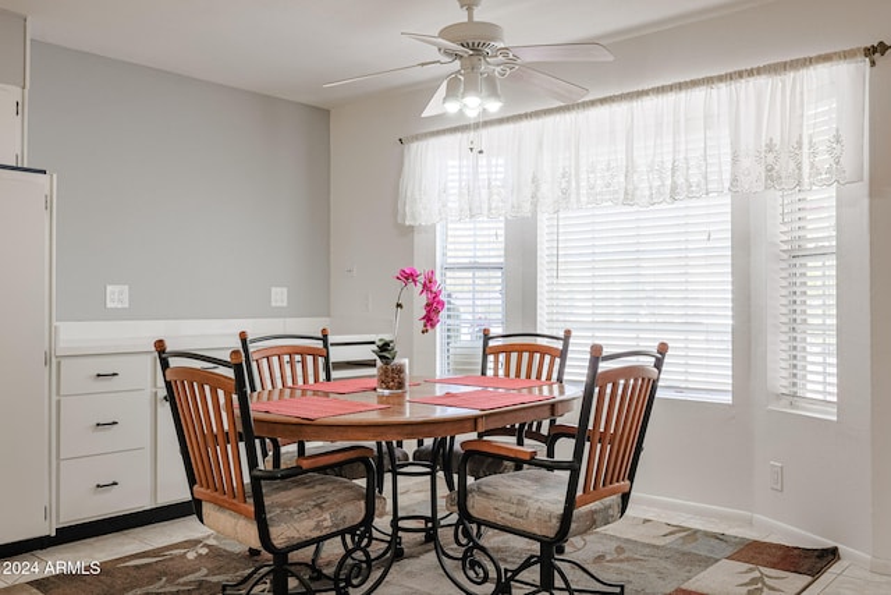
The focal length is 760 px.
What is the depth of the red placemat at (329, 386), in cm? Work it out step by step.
Opposite edges: (293, 387), (377, 381)
Real size ≈ 34.8 cm
Size in pixels = √((377 − 293)² + (387 − 381)²) = 84 px
Depth = focal length × real size ÷ size in pixels = 760 × 34.8 ÷ 84 = 314.9 cm
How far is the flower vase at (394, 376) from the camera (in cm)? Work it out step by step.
Opposite edges: (395, 360), (395, 393)
Real size ≈ 13.0 cm
Size in pixels = 393 − 360 = 33 px
Depth = focal length × real size ÷ size in pixels = 760 × 13.0 ÷ 33 = 299.4 cm
